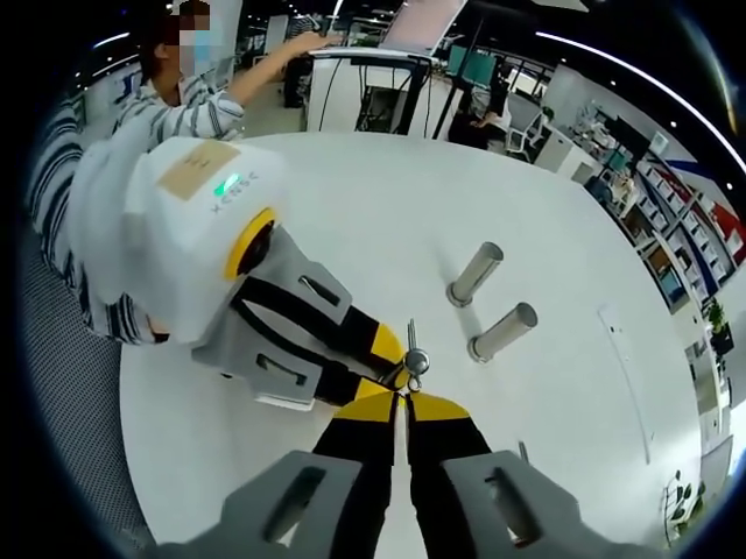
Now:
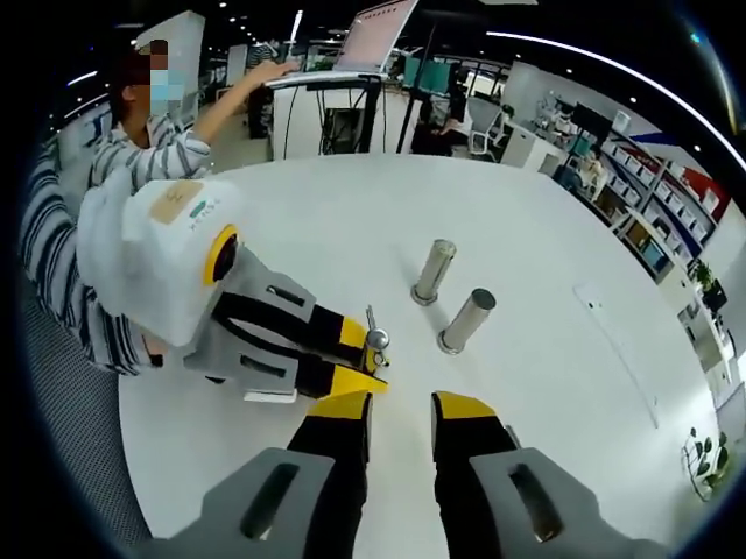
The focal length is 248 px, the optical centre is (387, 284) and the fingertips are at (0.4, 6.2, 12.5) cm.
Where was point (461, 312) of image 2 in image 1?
[500, 323]
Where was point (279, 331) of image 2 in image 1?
[306, 327]
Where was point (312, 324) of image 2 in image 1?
[344, 327]
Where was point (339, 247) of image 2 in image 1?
[375, 233]
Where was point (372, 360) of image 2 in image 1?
[405, 381]
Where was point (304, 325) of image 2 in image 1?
[335, 327]
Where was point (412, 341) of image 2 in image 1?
[444, 345]
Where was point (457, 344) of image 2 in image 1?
[487, 353]
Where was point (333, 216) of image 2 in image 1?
[371, 198]
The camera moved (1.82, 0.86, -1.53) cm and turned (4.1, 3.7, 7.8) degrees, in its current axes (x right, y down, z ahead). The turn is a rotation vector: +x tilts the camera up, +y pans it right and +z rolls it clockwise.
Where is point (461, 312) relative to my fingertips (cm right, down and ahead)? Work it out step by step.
Same point in image 1: (500, 323)
Lens distortion: too large to triangulate
Depth ≈ 17.8 cm
Right of the camera ≈ 5.5 cm
Down from the camera ≈ 2.1 cm
Offset = (right, down, depth) − fingertips = (5.5, 2.1, 17.8) − (0.4, 6.2, 12.5) = (5.1, -4.1, 5.3) cm
Between the fingers? no
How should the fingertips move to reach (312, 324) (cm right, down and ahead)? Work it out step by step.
Same point in image 1: (344, 327)
Lens distortion: too large to triangulate
Depth ≈ 15.1 cm
Right of the camera = (x − centre x) × depth / focal length = (312 − 387) × 15.1 / 248 = -4.6 cm
Down from the camera = (y − centre y) × depth / focal length = (324 − 284) × 15.1 / 248 = 2.4 cm
Offset = (right, down, depth) − fingertips = (-4.6, 2.4, 15.1) − (0.4, 6.2, 12.5) = (-5.0, -3.8, 2.6) cm
Between the fingers? no
